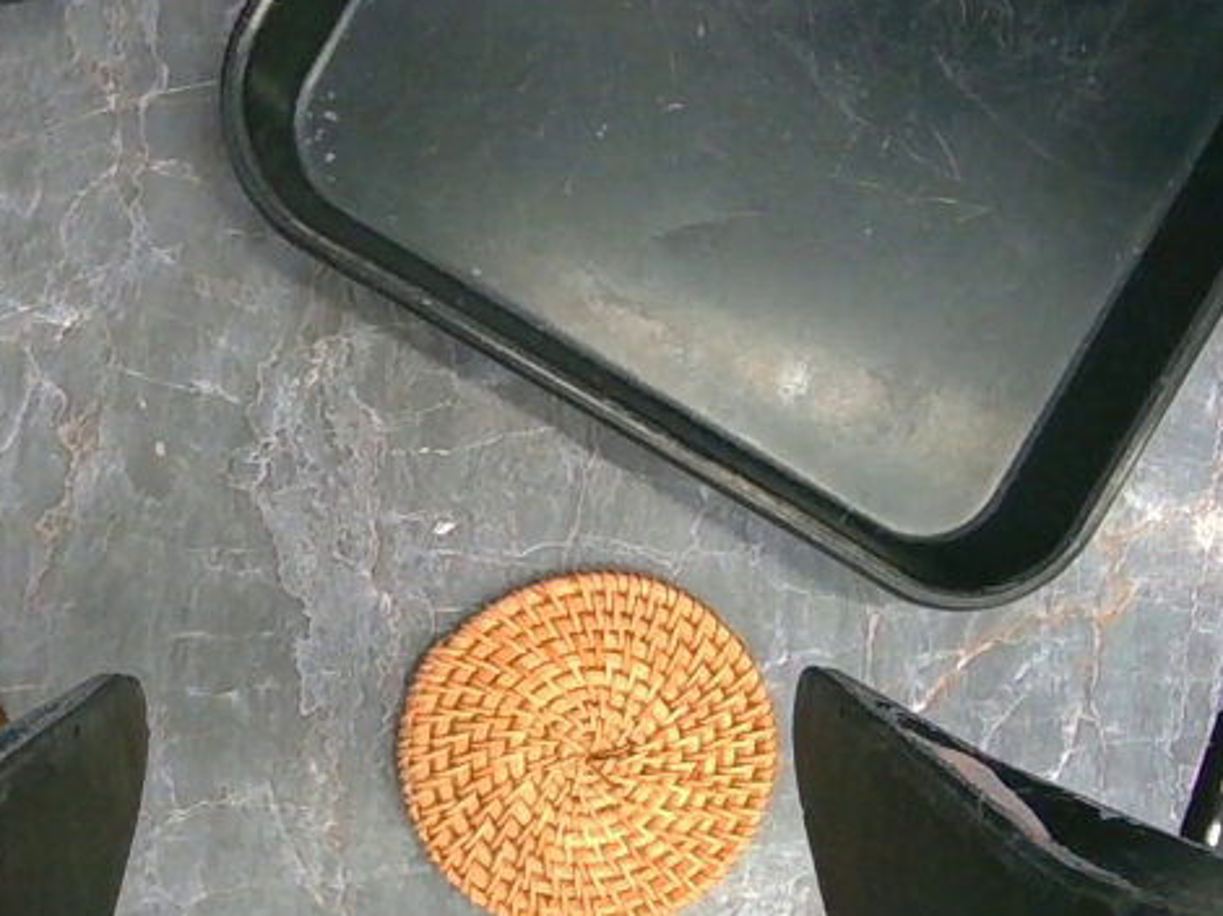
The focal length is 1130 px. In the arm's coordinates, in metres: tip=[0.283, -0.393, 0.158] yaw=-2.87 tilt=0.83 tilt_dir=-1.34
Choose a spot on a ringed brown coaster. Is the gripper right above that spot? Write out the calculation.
Ringed brown coaster: at (586, 722)
Where the gripper would land: (442, 596)
Offset right in the picture ≈ 0.037 m
Offset up in the picture ≈ -0.033 m
Picture right, in the arm's axes = (cos(yaw), sin(yaw)) = (cos(-2.87), sin(-2.87)) = (-0.963, -0.268)
Picture up, in the arm's axes = (-sin(yaw), cos(yaw)) = (0.268, -0.963)
Move = offset right · picture right + offset up · picture up = 0.037 · (-0.963, -0.268) + (-0.033) · (0.268, -0.963) = (-0.044, 0.022) m
Target = tip + move = (0.283, -0.393) + (-0.044, 0.022) = (0.239, -0.371) m
Distance to move = √((-0.044)² + 0.022²) = 0.049 m
Lined up (within 0.02 m)? 0.049 ≥ 0.02, so no
